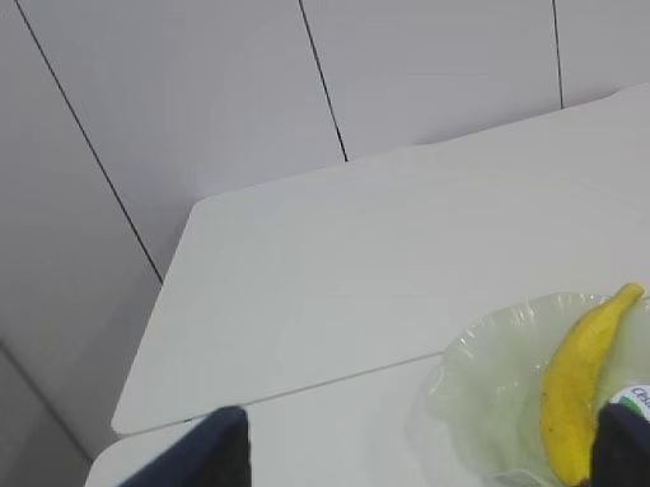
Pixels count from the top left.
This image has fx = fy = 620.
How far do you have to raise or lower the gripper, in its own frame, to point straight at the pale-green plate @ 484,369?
down by 18.9 centimetres
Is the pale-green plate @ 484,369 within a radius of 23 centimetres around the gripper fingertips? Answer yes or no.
no
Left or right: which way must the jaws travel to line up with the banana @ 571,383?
right
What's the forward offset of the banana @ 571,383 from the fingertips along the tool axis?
31.9 centimetres
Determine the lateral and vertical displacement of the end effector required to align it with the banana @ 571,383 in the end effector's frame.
right by 12.1 centimetres, then down by 17.0 centimetres
